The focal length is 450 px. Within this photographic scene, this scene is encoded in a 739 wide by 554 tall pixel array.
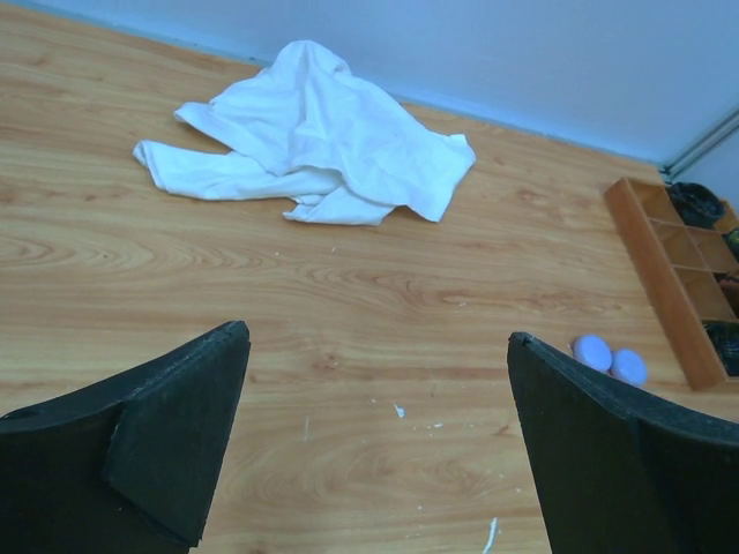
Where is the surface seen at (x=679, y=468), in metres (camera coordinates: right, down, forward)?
(0.043, 0.026, 0.063)

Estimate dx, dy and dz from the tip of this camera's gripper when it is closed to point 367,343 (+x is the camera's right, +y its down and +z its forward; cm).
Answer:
(-0.8, 4.6, 31.7)

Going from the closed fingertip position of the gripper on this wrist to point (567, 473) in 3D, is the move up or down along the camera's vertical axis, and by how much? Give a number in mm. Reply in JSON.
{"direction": "down", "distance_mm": 25}

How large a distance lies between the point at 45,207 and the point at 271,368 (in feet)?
0.858

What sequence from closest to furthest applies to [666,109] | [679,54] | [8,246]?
[8,246]
[679,54]
[666,109]

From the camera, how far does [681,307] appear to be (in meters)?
0.623

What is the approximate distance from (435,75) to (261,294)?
471mm

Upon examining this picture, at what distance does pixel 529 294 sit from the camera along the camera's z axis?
1.913 feet

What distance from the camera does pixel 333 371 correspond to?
1.437ft

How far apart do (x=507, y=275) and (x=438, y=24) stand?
36.6cm

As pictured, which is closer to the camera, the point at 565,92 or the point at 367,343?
the point at 367,343

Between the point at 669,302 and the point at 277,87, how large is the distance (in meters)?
0.612

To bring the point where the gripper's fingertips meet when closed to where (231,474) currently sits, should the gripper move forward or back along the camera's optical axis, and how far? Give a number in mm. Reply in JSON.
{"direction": "forward", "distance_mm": 212}

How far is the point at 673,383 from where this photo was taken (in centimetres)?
59.5

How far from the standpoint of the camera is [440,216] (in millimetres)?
584

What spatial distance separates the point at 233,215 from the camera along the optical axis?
0.486 metres

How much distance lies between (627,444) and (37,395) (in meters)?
0.408

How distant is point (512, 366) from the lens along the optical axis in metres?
0.144

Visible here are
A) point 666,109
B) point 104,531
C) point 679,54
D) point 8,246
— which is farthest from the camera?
point 666,109

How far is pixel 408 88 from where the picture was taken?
2.360 ft

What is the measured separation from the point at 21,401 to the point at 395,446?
0.305m

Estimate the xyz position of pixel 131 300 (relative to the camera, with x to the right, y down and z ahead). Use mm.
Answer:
(-221, 18, 403)

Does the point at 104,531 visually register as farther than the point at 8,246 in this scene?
No

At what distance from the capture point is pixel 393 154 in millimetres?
579

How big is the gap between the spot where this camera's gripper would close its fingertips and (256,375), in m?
0.289

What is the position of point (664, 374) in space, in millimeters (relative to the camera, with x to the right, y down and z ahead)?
(386, 125, 598)

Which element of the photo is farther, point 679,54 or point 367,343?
point 679,54
